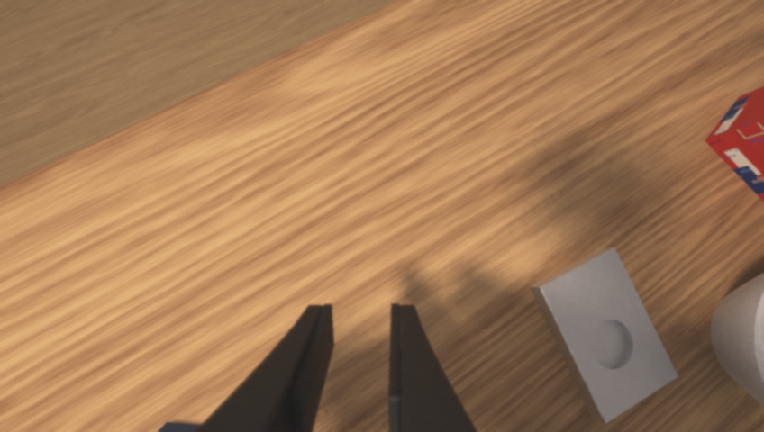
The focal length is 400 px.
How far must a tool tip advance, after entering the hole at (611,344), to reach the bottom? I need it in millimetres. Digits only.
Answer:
4
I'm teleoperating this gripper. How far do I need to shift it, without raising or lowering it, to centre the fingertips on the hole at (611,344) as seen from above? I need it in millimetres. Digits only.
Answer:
131
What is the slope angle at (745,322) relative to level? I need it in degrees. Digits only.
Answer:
68
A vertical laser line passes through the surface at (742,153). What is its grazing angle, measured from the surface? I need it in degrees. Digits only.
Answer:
0
